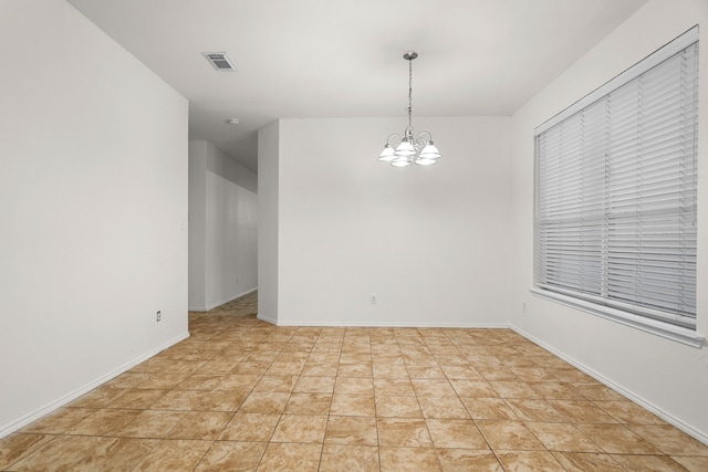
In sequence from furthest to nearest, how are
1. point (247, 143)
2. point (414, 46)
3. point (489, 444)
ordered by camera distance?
point (247, 143) → point (414, 46) → point (489, 444)

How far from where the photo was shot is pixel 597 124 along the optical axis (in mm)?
3041

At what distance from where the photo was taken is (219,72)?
349 cm

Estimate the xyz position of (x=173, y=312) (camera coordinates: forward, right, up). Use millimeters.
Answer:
(3908, -2111, -891)

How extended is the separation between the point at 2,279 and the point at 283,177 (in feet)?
10.6

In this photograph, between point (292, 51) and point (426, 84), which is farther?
point (426, 84)

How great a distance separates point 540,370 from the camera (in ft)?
10.3

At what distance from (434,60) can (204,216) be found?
451 centimetres

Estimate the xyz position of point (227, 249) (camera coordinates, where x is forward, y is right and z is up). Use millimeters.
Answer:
(6574, -2487, -261)

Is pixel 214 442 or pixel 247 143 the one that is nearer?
pixel 214 442

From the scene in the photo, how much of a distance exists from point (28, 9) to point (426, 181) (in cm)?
413

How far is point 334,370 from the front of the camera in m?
3.15

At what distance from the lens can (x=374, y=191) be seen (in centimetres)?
479

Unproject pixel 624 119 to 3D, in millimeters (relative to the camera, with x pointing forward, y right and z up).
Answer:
(2721, 2198, 944)

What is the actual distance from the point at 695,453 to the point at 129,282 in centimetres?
434

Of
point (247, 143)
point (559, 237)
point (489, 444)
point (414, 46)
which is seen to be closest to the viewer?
point (489, 444)

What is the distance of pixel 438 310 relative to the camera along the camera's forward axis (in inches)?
187

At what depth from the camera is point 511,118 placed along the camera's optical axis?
4.70 meters

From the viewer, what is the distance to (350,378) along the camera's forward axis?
2965 millimetres

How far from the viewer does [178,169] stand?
13.2 ft

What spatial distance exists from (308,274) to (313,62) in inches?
108

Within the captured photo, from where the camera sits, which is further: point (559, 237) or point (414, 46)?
point (559, 237)

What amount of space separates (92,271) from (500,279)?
4649 mm
